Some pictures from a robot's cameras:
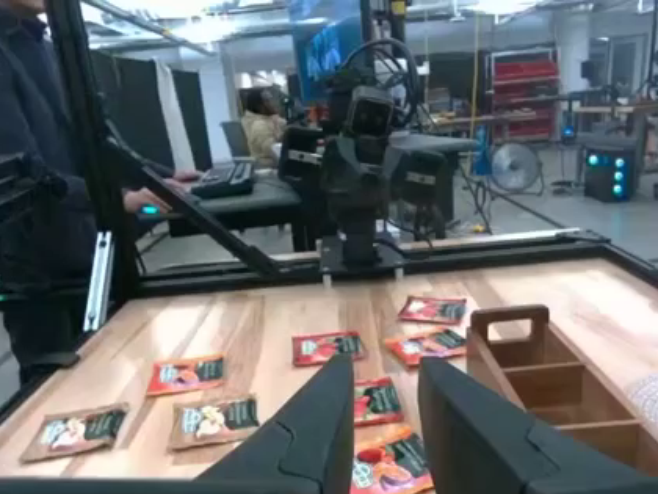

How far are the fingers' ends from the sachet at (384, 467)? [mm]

281 mm

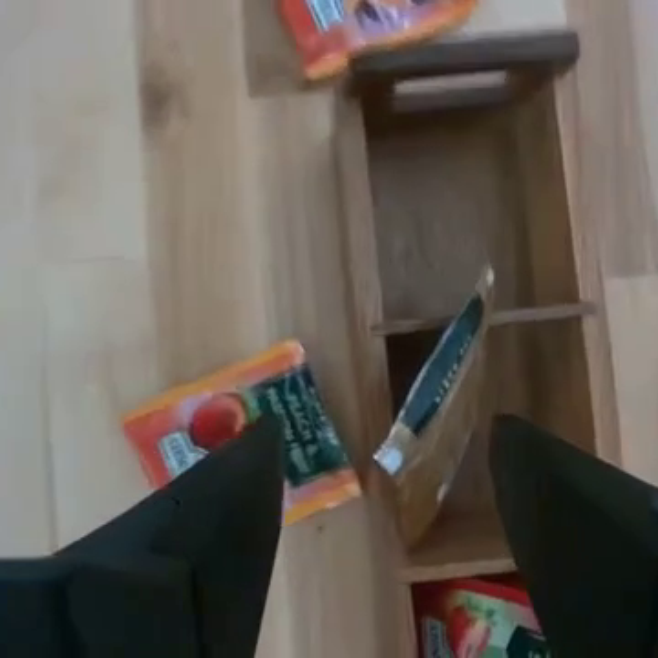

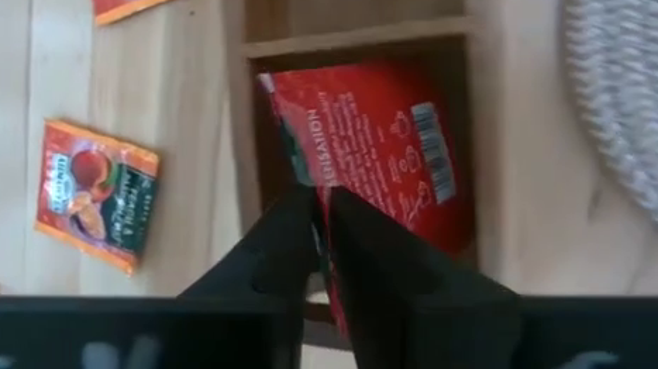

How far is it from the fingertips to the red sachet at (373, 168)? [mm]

19 mm

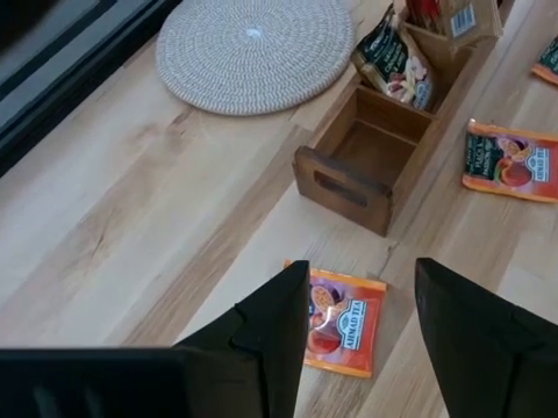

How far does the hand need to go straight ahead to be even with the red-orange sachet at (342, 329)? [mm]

115 mm

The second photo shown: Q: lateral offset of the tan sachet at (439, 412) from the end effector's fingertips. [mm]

right: 17 mm

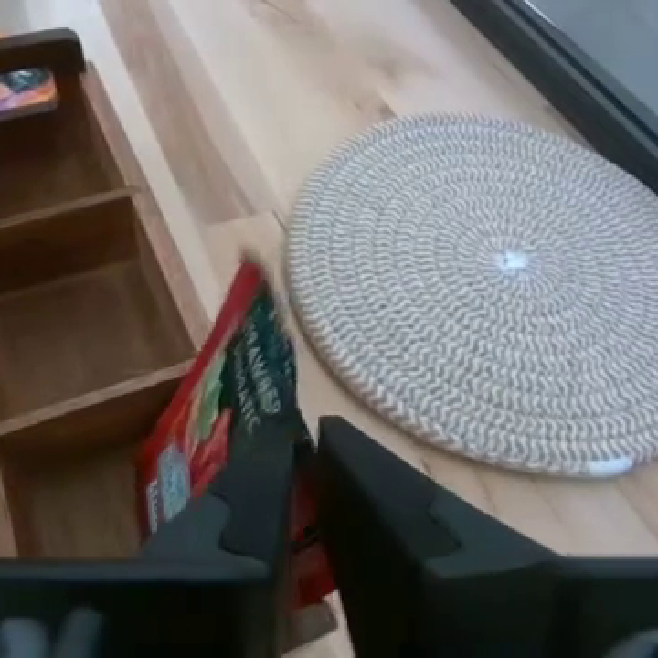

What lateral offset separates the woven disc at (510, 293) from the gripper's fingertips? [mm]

right: 104 mm

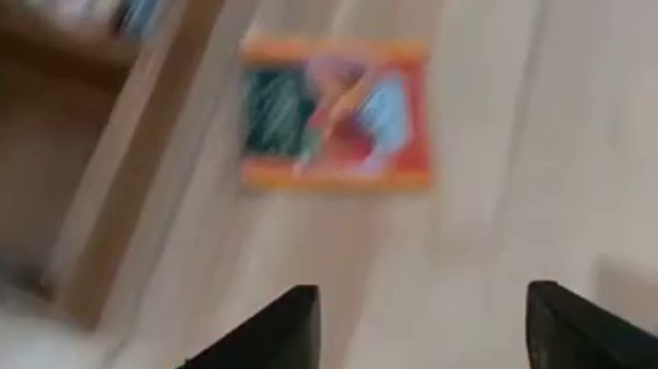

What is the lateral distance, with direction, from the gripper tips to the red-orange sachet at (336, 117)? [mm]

left: 24 mm

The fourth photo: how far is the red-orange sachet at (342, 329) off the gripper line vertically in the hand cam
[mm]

down: 105 mm

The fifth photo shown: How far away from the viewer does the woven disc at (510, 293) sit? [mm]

257 mm

